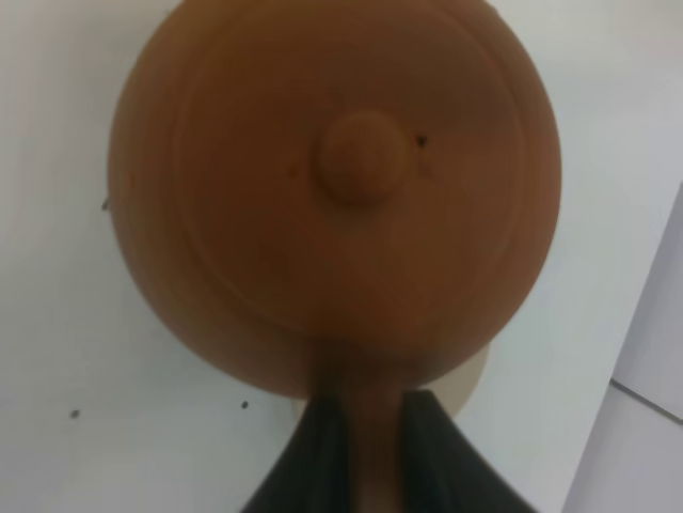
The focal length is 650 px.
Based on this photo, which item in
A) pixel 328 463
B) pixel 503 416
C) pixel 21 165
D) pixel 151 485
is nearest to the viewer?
pixel 328 463

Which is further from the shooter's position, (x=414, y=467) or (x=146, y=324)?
(x=146, y=324)

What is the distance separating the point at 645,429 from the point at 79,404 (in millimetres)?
377

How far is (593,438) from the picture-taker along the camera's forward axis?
0.473 meters

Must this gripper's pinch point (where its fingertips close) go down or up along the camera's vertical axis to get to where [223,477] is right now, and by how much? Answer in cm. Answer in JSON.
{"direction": "down", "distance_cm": 6.0}

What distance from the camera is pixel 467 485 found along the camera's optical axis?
0.275 ft

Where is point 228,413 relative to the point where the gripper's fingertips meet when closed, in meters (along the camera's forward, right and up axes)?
(0.137, -0.048, -0.031)

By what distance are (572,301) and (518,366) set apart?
51 mm

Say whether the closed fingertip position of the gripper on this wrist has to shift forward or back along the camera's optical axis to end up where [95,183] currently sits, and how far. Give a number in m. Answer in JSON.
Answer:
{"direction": "forward", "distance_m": 0.080}

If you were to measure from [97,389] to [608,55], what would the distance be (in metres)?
0.275

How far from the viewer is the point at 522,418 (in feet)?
1.272

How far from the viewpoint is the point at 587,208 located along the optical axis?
1.174 ft

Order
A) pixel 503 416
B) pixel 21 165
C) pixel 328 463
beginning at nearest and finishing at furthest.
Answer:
pixel 328 463 < pixel 21 165 < pixel 503 416

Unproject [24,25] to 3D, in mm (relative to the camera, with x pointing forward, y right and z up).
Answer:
(180, -88, 64)

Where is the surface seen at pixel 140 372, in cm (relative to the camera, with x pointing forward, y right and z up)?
(22.8, -7.1, -4.0)

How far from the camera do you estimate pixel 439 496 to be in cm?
8.2

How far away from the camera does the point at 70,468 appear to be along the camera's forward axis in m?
0.224

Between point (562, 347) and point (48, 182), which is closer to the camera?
point (48, 182)

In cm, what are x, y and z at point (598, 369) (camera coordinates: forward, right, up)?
(42.3, 16.4, -7.2)

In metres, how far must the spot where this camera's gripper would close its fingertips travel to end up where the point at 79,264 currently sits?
0.121

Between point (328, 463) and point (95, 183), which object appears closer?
point (328, 463)

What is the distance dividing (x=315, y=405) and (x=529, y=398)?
0.995 feet

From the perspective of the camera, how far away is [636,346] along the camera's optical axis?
0.449m

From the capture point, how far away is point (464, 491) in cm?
8.3

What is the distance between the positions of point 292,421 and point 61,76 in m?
0.163

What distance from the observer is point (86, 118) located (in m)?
0.195

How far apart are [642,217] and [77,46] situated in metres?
0.330
